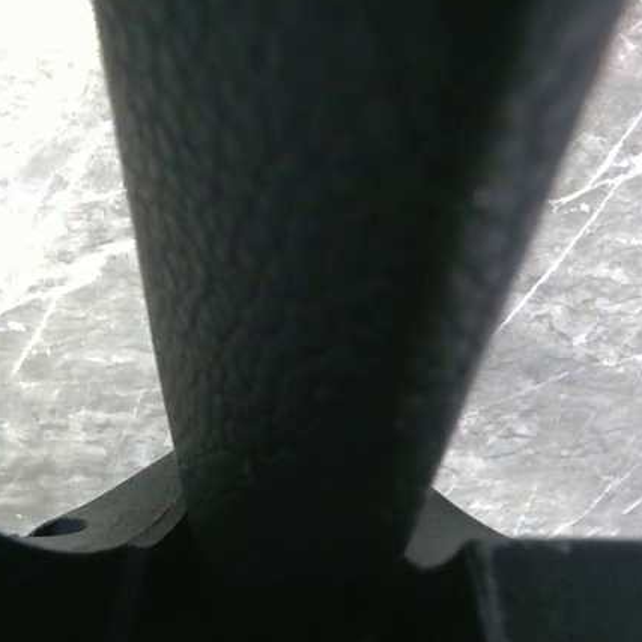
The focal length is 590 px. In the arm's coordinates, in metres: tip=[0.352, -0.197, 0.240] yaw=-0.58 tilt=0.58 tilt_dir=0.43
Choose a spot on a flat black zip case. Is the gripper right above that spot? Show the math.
Flat black zip case: pixel (336, 284)
Where the gripper would land: (185, 237)
Error right in the picture ~ -0.018 m (measured in the arm's xy plane; from this camera angle, the point appears right of the landing spot)
Error up in the picture ~ 0.058 m (measured in the arm's xy plane; from this camera angle, the point appears below the landing spot)
Picture right, in the arm's axes = (cos(yaw), sin(yaw)) = (cos(-0.58), sin(-0.58)) = (0.836, -0.548)
Picture up, in the arm's axes = (-sin(yaw), cos(yaw)) = (0.548, 0.836)
Move = error right * picture right + error up * picture up = -0.018 * (0.836, -0.548) + 0.058 * (0.548, 0.836) = (0.017, 0.058) m
New position = tip + move = (0.352, -0.197) + (0.017, 0.058) = (0.369, -0.139) m
Distance to move = sqrt(0.017**2 + 0.058**2) = 0.060 m
Lined up (within 0.02 m)? 0.060 >= 0.02, so no
